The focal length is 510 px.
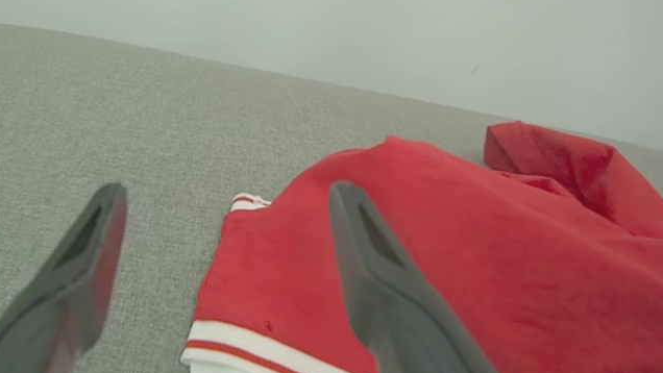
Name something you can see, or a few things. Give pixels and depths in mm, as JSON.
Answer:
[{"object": "garment", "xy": [544, 309], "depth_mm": 209}]

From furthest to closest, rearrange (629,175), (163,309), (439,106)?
(439,106)
(629,175)
(163,309)

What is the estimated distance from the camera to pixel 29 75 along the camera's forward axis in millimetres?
320

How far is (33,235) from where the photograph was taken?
207 mm

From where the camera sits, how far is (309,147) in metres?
0.330

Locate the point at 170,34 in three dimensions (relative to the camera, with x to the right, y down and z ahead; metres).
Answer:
(-0.190, -0.181, 0.574)

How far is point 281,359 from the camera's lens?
196mm

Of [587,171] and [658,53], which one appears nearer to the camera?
[587,171]

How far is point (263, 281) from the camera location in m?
0.214

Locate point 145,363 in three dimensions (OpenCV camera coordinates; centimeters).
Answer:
(-6.9, 6.6, 18.3)

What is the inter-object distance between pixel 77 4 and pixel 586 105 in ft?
2.110

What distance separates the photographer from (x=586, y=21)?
2.131 feet

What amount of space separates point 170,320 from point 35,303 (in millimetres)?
137

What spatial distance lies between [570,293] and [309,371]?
0.100 meters

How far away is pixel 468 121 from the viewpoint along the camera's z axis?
46.4 cm

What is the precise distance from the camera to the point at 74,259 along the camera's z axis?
78mm

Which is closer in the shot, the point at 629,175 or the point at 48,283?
the point at 48,283

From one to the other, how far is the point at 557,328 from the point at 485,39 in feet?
1.636
